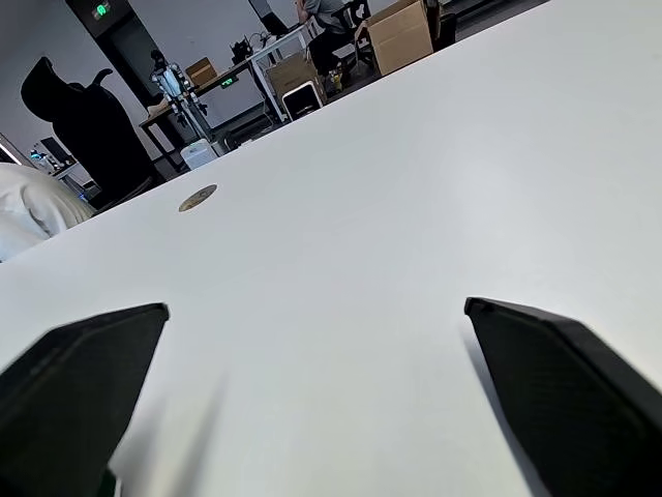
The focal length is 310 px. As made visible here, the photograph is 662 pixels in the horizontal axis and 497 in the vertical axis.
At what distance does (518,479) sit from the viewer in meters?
0.08

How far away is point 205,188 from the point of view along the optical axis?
0.41m

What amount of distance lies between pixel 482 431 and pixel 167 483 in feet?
0.36

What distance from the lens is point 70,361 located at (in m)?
0.06

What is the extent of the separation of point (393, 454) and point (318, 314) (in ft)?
0.24

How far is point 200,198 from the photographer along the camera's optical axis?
0.39 metres

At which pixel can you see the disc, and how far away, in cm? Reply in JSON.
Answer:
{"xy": [198, 198], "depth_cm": 39.2}

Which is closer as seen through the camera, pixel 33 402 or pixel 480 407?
pixel 33 402

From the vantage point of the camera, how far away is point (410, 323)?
127mm

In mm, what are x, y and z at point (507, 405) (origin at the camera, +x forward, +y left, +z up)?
(83, -47, -35)

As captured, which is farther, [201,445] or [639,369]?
[201,445]

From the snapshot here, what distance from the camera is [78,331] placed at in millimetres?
66

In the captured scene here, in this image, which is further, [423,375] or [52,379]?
[423,375]

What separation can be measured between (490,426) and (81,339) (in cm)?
10.3

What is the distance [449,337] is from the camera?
0.12 m

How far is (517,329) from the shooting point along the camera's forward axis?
0.07 metres

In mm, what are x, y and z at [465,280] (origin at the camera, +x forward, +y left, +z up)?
(132, -58, -3)

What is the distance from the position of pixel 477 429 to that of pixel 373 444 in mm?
31
